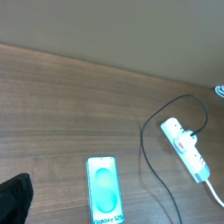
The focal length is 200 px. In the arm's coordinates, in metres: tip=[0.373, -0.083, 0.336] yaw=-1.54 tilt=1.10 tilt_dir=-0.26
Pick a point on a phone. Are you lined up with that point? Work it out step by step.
Phone: at (103, 198)
Going straight down, the gripper lands at: (34, 223)
Offset right in the picture ≈ 0.126 m
Offset up in the picture ≈ 0.052 m
Picture right, in the arm's axes = (cos(yaw), sin(yaw)) = (cos(-1.54), sin(-1.54)) = (0.031, -1.000)
Picture up, in the arm's axes = (-sin(yaw), cos(yaw)) = (1.000, 0.031)
Move = offset right × picture right + offset up × picture up = 0.126 × (0.031, -1.000) + 0.052 × (1.000, 0.031) = (0.056, -0.124) m
New position = tip + move = (0.373, -0.083) + (0.056, -0.124) = (0.429, -0.207) m
Length of the move = √(0.056² + (-0.124)²) = 0.136 m
Lined up (within 0.02 m)? 0.136 ≥ 0.02, so no
